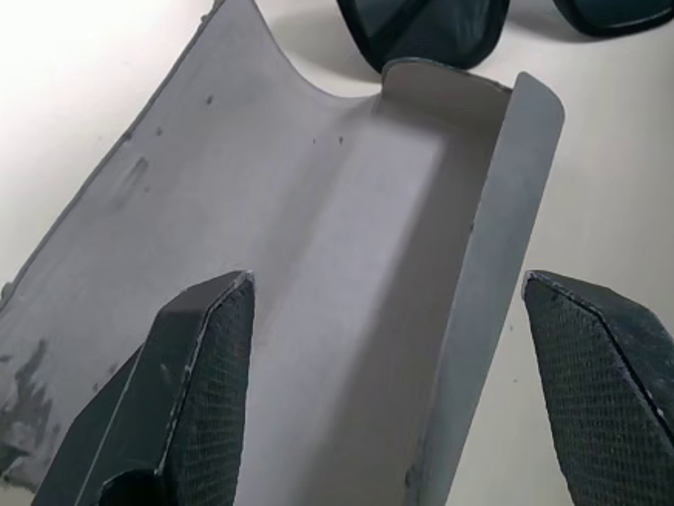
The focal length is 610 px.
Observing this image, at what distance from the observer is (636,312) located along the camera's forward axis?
78 mm

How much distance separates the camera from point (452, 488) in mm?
140

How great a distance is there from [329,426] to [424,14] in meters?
0.14

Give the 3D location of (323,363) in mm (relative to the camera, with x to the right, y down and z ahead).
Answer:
(-4, 29, 163)

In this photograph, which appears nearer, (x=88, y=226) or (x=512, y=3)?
(x=88, y=226)

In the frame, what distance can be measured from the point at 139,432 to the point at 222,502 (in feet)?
0.07

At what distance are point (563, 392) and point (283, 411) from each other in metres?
0.09

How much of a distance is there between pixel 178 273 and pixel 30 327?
44 millimetres

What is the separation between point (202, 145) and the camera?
0.596 feet

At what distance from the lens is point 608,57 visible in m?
0.21

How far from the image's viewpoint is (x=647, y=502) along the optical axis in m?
0.07

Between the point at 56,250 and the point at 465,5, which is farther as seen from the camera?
the point at 465,5

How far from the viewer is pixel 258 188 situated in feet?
0.63

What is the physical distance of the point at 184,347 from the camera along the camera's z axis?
0.07 metres

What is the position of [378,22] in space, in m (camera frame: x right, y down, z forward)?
(0.014, -0.080, 0.207)

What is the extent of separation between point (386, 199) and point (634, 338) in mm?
118

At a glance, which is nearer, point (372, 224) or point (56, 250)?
point (56, 250)

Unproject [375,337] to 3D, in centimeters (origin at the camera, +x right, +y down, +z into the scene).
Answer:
(1.1, 2.3, 16.5)

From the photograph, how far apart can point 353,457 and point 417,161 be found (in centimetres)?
9.2

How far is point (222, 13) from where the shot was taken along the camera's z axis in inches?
6.93

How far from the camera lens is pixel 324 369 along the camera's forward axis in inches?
6.36
